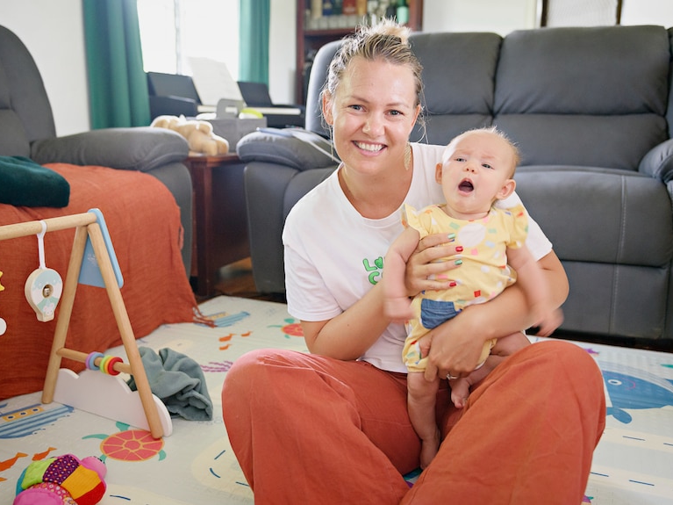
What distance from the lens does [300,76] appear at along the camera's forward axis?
5.00 meters

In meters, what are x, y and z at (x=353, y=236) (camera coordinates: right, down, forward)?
(0.03, -0.03, 1.10)

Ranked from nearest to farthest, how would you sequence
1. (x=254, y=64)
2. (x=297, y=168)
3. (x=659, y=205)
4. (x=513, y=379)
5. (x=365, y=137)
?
(x=513, y=379) → (x=365, y=137) → (x=659, y=205) → (x=297, y=168) → (x=254, y=64)

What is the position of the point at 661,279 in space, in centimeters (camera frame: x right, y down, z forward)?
(97, 8, 187)

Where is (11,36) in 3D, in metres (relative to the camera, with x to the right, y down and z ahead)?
(-1.16, -0.77, 2.20)

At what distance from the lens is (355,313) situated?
1.04 metres

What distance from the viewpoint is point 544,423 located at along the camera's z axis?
797mm

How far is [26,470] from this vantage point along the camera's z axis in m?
1.09

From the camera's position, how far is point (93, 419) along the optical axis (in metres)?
1.42

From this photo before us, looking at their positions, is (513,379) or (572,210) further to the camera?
(572,210)

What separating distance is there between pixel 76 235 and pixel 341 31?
13.0 feet

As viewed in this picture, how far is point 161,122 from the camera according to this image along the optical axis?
2634mm

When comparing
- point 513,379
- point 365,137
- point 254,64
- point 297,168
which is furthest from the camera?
point 254,64

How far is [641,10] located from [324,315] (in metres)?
4.35

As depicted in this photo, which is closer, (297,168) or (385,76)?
(385,76)

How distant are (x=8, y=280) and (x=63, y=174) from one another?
19.2 inches

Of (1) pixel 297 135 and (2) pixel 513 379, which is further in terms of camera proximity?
(1) pixel 297 135

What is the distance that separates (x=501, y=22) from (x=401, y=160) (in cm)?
413

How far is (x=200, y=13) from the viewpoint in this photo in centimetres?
398

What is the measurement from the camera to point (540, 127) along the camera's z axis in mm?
2523

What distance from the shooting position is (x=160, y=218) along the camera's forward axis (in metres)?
1.99

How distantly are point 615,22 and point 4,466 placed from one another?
15.7 ft

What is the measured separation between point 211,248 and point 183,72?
1847 millimetres
